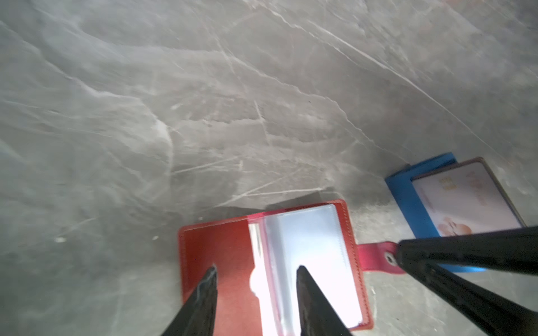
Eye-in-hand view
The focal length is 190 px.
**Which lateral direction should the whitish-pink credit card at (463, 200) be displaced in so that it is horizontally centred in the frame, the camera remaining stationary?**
left

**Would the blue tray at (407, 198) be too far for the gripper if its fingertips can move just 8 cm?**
Yes.

